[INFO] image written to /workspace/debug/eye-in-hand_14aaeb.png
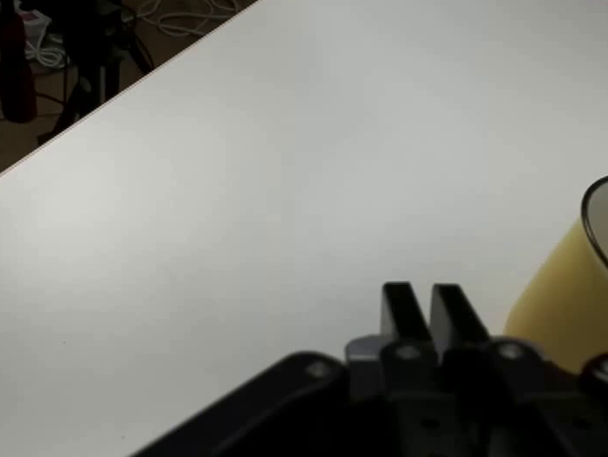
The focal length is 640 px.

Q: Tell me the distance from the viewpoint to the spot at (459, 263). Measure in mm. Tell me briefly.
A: The spot at (459, 263) sits 346 millimeters from the camera.
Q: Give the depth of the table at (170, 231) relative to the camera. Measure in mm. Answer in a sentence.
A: From where the picture was taken, the table at (170, 231) is about 311 millimeters away.
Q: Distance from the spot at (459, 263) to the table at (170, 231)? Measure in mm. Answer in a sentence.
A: A string stretched from the table at (170, 231) to the spot at (459, 263) would measure 155 millimeters.
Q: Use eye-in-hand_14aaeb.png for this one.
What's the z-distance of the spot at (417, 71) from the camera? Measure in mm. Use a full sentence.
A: The camera's distance to the spot at (417, 71) comes out to 480 millimeters.
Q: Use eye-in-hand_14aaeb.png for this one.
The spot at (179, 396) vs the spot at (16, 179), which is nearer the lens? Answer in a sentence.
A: Weighing the spot at (179, 396) against the spot at (16, 179) for camera distance, the nearer is the spot at (179, 396).
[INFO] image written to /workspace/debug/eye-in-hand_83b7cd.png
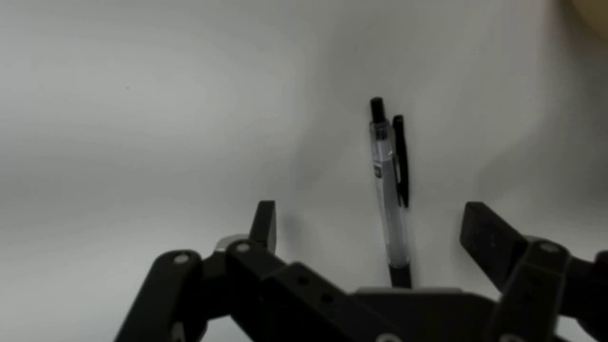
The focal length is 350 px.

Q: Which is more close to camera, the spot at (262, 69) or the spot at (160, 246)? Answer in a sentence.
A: In the depth comparison of the spot at (262, 69) and the spot at (160, 246), the closer one is the spot at (262, 69).
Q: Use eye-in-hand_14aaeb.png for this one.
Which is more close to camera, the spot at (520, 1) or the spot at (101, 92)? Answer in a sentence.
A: For the spot at (520, 1) versus the spot at (101, 92), closer to the camera is the spot at (101, 92).
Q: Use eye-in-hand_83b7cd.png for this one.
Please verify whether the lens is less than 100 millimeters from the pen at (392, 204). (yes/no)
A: no
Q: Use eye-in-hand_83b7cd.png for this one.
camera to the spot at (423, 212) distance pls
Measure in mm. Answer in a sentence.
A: Relative to the camera, the spot at (423, 212) sits at a depth of 181 millimeters.
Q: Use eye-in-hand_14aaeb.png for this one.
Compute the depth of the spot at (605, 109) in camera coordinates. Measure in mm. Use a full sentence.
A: The camera's distance to the spot at (605, 109) comes out to 514 millimeters.
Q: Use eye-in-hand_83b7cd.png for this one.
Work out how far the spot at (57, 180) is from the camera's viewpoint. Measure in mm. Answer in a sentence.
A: Looking through the camera, the spot at (57, 180) is about 187 millimeters away.
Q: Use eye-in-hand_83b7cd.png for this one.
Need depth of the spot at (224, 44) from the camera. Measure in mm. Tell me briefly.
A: The spot at (224, 44) sits 149 millimeters from the camera.
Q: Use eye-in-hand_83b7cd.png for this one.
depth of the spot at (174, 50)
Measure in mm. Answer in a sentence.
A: The range from the camera to the spot at (174, 50) is 152 millimeters.
